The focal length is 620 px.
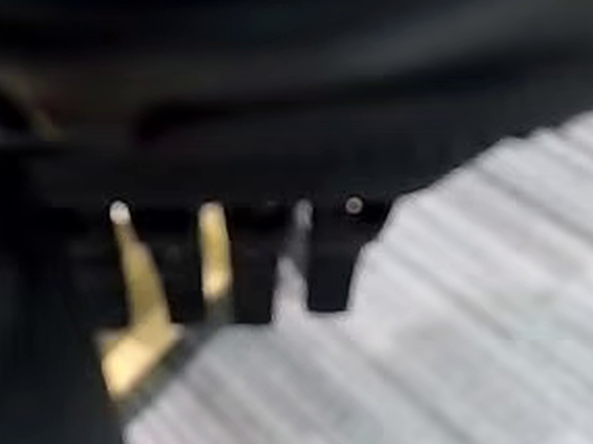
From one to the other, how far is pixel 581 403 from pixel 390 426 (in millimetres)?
158

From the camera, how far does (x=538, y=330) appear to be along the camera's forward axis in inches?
22.03

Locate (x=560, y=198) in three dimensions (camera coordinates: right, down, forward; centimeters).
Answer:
(24.1, -1.9, 60.8)

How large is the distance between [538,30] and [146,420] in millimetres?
659

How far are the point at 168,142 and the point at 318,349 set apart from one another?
22.66 inches

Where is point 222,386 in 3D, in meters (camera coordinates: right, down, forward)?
(-0.077, 0.171, 0.631)

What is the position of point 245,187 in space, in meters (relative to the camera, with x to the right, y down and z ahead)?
(-0.005, -0.003, 0.062)

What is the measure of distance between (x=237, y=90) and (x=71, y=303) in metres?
0.03

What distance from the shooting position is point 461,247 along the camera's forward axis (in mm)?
615

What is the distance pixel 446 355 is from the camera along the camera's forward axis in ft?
1.88

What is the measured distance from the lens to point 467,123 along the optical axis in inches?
2.24

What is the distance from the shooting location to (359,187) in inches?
2.48

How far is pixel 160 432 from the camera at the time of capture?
632 millimetres

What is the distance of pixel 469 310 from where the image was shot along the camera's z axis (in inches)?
23.08

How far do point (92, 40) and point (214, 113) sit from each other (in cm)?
1.1

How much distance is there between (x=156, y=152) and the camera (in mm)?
57

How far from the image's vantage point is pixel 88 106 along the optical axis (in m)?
0.05

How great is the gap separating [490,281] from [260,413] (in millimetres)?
253
